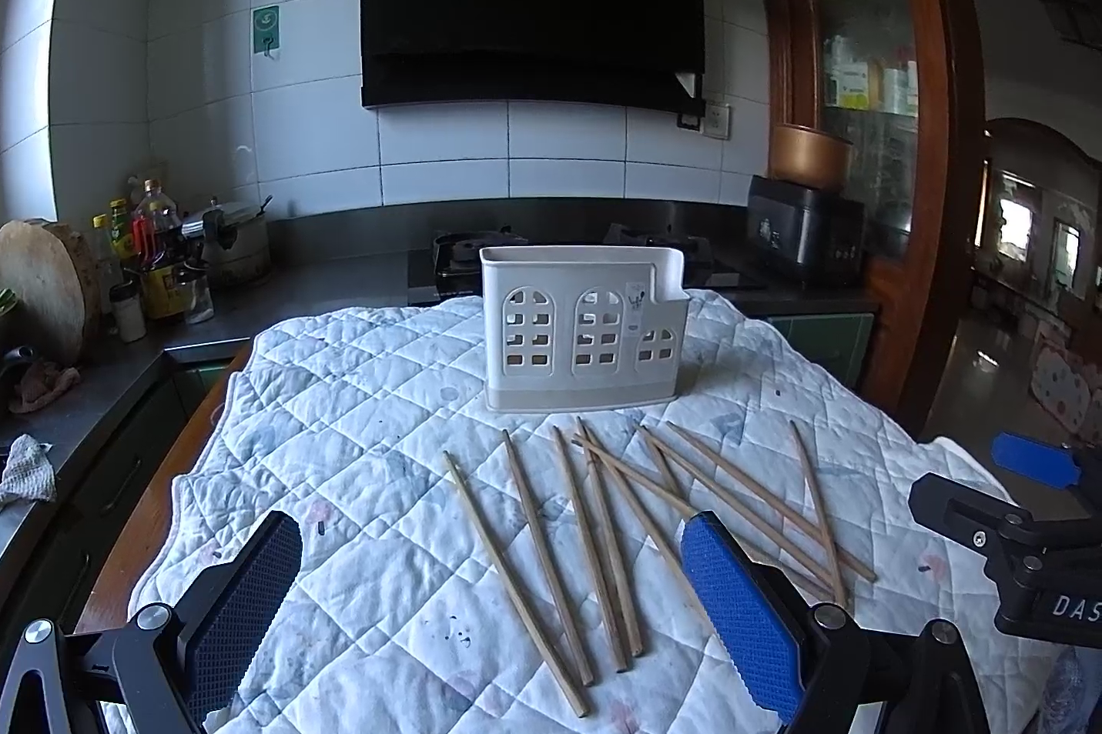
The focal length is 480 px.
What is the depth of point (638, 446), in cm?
38.9
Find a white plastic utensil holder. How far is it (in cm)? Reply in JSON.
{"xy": [581, 338], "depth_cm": 41.2}
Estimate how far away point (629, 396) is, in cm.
44.4
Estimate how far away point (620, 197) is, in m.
1.217
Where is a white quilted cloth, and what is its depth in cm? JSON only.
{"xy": [410, 729], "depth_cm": 18.4}
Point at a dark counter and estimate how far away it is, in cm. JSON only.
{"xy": [100, 376], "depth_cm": 58.9}
